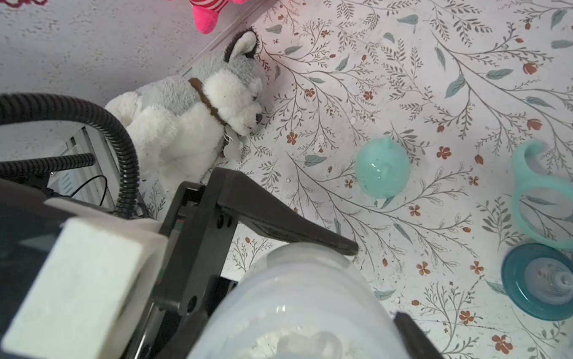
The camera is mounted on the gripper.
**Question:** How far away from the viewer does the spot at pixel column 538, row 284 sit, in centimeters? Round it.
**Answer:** 26 cm

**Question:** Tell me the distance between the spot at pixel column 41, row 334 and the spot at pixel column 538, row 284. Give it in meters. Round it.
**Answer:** 0.36 m

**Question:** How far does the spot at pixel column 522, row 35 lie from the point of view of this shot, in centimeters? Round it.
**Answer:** 36 cm

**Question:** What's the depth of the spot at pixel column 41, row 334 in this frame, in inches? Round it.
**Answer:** 3 in

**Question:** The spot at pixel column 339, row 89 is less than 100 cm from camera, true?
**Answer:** yes

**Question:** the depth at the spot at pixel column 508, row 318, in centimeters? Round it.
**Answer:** 28 cm

